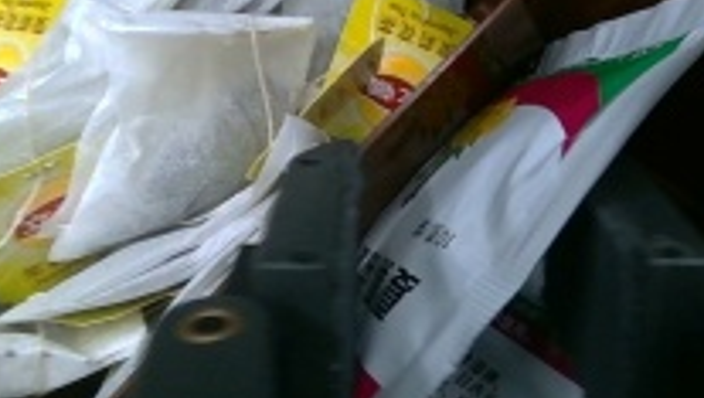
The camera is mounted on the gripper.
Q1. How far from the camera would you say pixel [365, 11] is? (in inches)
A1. 5.5

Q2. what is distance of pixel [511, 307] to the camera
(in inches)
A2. 3.9

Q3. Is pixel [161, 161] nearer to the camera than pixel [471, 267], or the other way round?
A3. pixel [471, 267]

